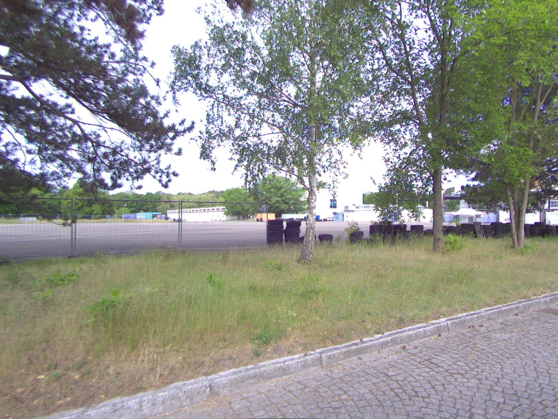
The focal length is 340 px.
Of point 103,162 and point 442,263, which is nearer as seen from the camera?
point 442,263

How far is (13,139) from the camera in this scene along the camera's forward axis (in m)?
8.62

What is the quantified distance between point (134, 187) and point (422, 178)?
990cm

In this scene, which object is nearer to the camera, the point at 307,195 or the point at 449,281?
the point at 449,281

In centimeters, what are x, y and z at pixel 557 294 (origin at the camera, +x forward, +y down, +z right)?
(670, 162, 553)

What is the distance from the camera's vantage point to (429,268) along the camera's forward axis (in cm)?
779

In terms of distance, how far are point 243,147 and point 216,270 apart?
385 centimetres

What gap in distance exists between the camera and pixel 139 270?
7175 millimetres

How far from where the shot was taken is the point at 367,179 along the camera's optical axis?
15.6m

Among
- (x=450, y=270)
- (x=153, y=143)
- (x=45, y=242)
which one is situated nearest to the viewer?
(x=450, y=270)

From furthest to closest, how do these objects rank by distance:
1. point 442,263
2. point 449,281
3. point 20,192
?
point 20,192
point 442,263
point 449,281

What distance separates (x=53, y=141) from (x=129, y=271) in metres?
4.00

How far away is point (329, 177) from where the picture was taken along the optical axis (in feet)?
38.3

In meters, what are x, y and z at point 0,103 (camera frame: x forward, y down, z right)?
(8.20, -2.38, -6.54)

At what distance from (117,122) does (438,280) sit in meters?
8.32

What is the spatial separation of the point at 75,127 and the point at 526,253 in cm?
1239

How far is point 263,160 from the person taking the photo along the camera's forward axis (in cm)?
967

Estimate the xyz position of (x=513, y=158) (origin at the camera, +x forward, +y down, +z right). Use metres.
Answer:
(10.27, -1.48, 7.10)

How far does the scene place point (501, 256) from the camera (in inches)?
393

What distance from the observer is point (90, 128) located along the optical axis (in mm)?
9205

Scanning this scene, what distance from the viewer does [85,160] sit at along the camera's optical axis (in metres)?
9.39

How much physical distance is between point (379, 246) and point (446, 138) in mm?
4392
